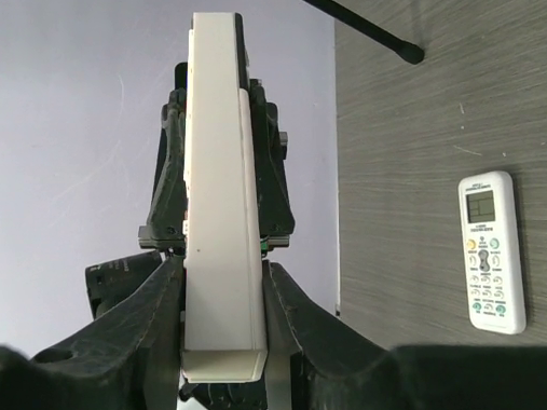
(1) How far is the fingertip position from the remote near (487, 190)? No need to be exact. Reply in plain English.
Solution: Estimated at 32 centimeters.
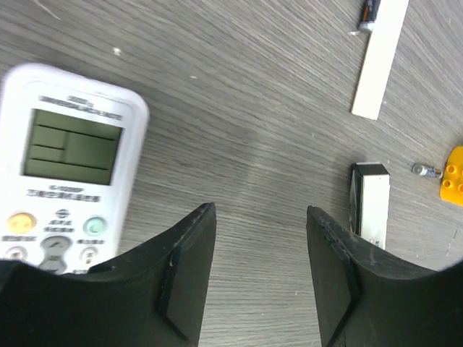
(2) How far is the fingertip position from the long white strip near (375, 83)? No need to be exact. Reply in plain English.
Solution: Estimated at 15 centimeters.
